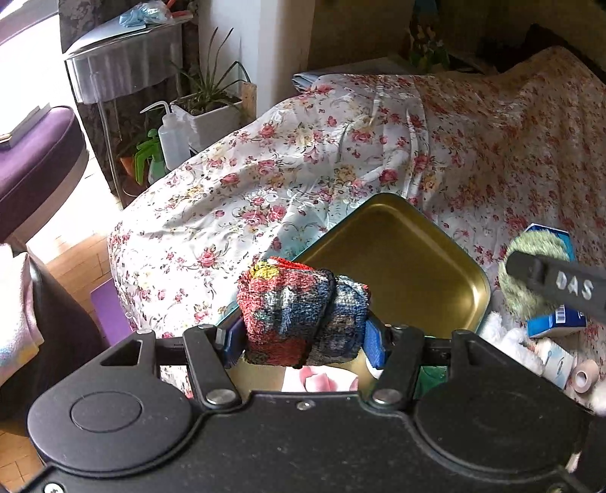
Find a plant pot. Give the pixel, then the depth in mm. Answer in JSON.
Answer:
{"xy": [212, 118], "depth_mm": 493}

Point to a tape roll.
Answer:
(585, 376)

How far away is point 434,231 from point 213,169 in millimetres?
318

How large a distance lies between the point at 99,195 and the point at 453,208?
1.086 m

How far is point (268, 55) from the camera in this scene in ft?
1.279

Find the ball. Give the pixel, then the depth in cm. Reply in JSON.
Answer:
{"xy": [519, 295], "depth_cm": 14.7}

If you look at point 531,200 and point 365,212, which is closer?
point 365,212

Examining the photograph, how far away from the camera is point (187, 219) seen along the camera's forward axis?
1.090 ft

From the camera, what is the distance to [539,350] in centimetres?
27.3

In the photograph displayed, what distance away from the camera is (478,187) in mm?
386

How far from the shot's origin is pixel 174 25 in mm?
448

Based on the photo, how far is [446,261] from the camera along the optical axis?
13.15 inches

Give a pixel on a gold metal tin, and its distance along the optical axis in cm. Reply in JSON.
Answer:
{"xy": [413, 266], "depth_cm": 32.7}

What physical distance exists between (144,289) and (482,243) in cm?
45.2

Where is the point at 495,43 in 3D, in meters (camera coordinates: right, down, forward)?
(0.764, -0.827, 0.720)

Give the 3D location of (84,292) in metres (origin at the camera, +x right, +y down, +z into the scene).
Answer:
(-0.624, 0.127, 0.610)

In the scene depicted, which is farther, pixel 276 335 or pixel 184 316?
pixel 184 316

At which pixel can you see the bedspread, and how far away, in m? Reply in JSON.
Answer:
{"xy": [265, 182], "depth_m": 0.377}

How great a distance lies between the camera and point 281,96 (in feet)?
1.444

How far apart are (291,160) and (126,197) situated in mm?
646

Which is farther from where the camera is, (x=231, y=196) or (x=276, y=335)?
(x=231, y=196)

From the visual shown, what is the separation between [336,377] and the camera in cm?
21.2
